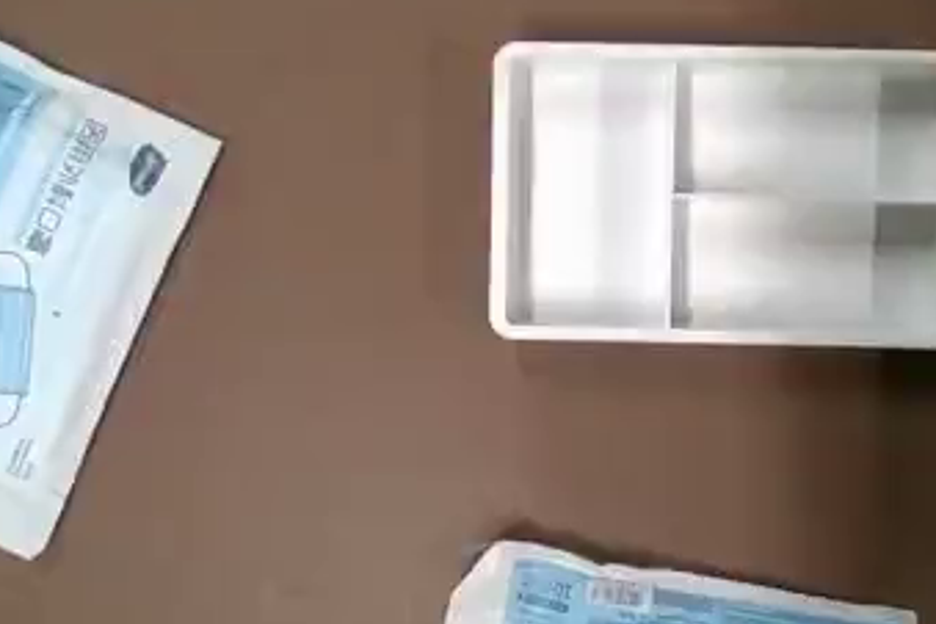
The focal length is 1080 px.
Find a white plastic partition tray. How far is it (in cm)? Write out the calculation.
Position in the image: (699, 194)
Endpoints: (731, 341), (739, 48)
Apparent size = sqrt((739 - 731)**2 + (341 - 48)**2) = 293 px
Physical size ~ 14.6 cm
Depth = focal length * physical size / apparent size = 1080 * 14.6 / 293 = 53.8 cm
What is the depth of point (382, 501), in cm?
57.0
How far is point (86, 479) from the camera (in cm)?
57.3
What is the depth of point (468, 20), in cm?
55.2
